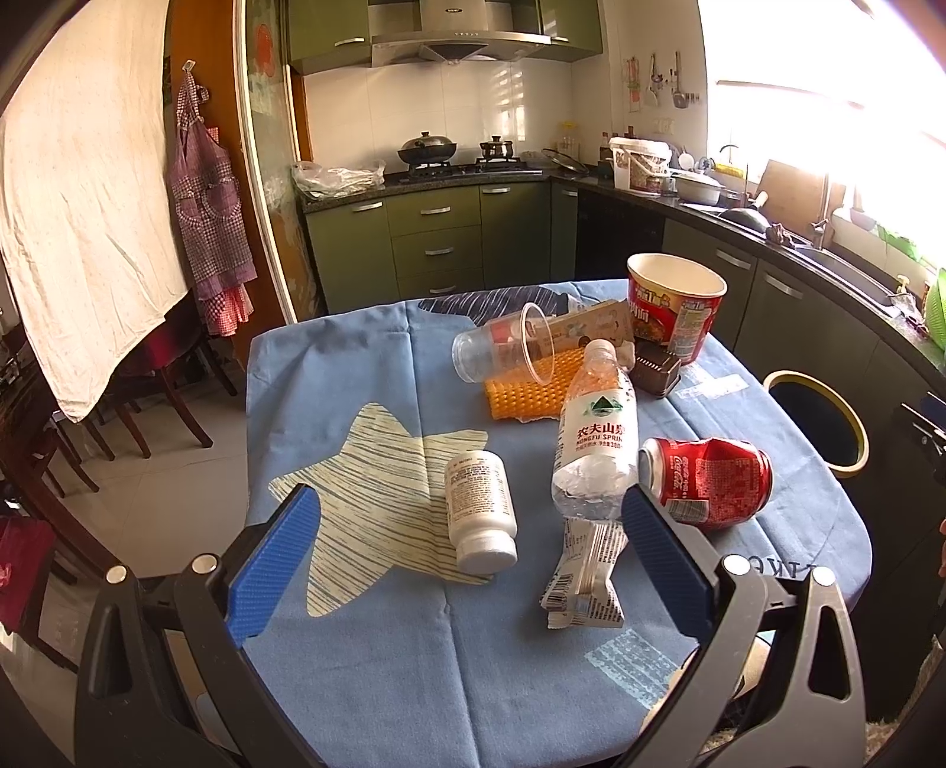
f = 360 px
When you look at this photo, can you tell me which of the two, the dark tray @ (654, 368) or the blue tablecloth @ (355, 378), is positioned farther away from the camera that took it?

The blue tablecloth, I'd say.

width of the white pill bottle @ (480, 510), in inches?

Something like 1.7 inches.

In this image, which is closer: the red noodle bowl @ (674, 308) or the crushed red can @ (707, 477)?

Going with the crushed red can.

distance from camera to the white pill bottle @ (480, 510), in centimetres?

Roughly 22.5 centimetres from the viewpoint.

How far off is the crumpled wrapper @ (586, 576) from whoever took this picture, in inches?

7.6 inches from the camera.

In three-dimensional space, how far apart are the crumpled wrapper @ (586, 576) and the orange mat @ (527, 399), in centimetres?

Roughly 18.3 centimetres.

